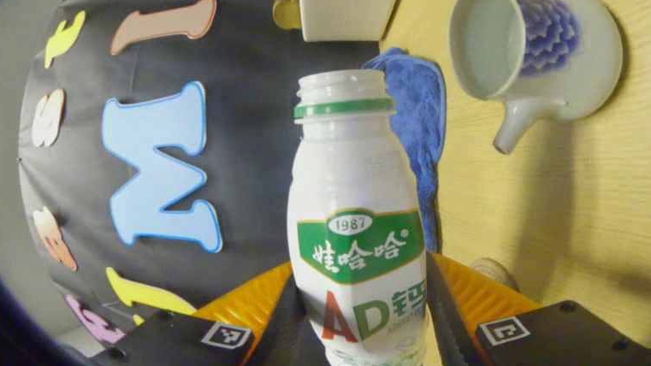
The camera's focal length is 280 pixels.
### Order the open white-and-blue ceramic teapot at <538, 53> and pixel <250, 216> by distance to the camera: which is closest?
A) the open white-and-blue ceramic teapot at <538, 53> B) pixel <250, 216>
A) the open white-and-blue ceramic teapot at <538, 53>

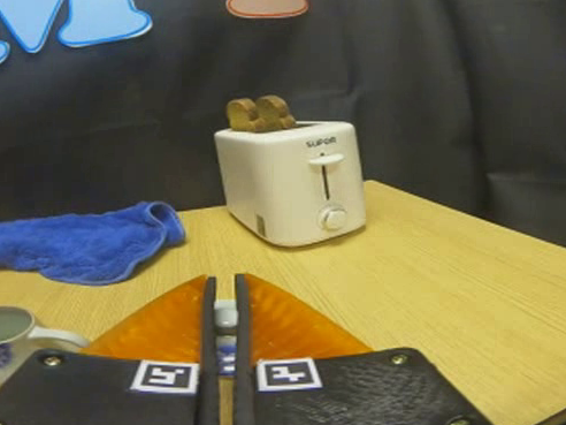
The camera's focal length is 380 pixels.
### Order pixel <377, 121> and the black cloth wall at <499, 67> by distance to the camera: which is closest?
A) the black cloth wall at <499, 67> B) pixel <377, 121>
A) the black cloth wall at <499, 67>

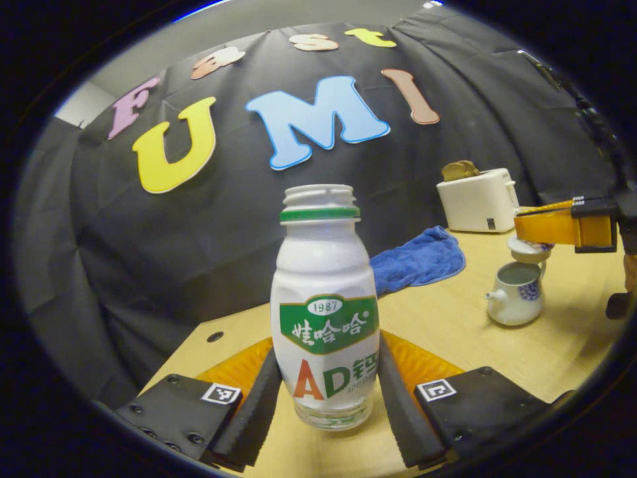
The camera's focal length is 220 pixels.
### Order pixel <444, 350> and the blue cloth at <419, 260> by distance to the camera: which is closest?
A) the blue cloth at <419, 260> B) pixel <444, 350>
B) pixel <444, 350>

